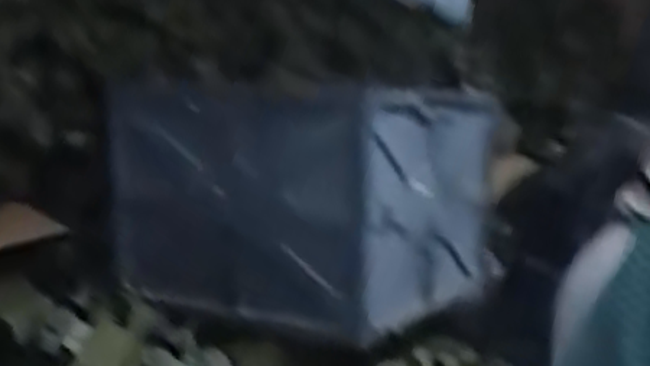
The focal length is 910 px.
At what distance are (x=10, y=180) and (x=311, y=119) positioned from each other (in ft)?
1.870

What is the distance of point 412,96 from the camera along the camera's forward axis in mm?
1211

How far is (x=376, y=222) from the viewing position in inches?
46.53

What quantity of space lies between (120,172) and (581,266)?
2.231ft

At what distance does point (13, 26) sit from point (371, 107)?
0.835 m

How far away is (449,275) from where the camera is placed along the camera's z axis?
4.388 feet

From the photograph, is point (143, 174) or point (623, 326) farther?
point (143, 174)

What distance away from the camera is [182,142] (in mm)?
1264

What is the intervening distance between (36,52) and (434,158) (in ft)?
2.592

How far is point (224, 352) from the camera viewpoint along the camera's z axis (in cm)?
118.2

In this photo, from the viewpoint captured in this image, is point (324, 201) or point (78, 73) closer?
point (324, 201)

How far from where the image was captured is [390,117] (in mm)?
1147

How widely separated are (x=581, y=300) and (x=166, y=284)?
582 millimetres

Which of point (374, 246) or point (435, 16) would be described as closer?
point (374, 246)

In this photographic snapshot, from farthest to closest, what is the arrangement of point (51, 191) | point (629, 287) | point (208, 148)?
point (51, 191), point (208, 148), point (629, 287)

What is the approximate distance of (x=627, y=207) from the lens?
1105 millimetres

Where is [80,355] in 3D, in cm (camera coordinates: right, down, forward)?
(-25.8, 18.1, 94.9)

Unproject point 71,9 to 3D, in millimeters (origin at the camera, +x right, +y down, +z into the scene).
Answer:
(-461, -315, 1644)

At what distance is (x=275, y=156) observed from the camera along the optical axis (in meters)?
1.219

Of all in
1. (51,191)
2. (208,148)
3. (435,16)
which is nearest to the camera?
(208,148)

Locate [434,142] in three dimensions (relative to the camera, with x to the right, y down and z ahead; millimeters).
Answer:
(147, -55, 1233)

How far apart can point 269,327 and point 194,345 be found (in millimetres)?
191

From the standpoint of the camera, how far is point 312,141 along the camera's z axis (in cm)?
119.2
